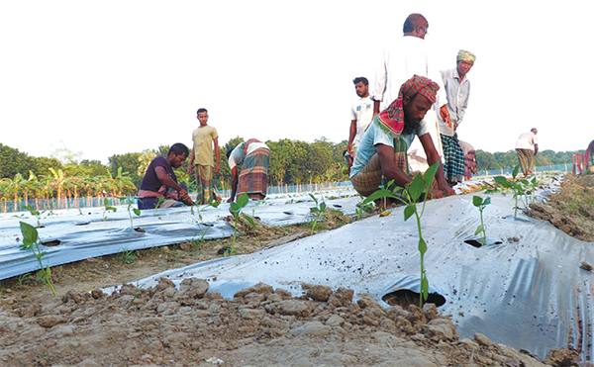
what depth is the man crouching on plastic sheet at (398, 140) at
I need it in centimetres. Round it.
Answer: The camera is 401 centimetres from the man crouching on plastic sheet at (398, 140).
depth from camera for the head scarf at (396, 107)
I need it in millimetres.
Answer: 3837 millimetres from the camera.
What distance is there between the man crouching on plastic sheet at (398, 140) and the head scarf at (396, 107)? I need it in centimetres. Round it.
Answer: Approximately 28 centimetres.
